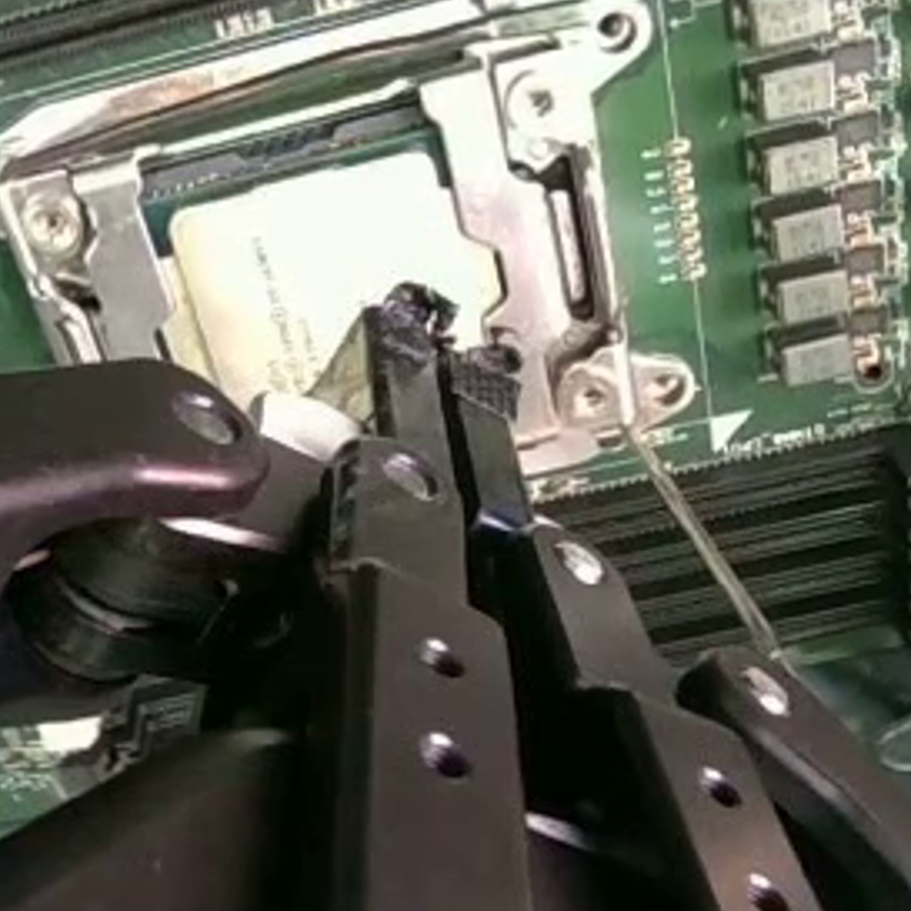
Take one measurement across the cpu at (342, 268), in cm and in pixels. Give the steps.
Real size: about 4.4 cm
Edge pixels: (168, 323), (458, 233)
Size in the image = sqrt((458 - 168)^2 + (323 - 233)^2) = 304 px
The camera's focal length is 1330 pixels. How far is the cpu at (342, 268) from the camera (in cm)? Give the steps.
Depth = focal length * real size / size in the image = 1330 * 4.4 / 304 = 19.3 cm
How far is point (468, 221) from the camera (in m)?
0.183
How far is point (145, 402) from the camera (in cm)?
11.4
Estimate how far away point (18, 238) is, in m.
0.189
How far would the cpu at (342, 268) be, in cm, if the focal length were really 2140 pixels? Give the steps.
Depth = focal length * real size / size in the image = 2140 * 4.4 / 304 = 31.0 cm
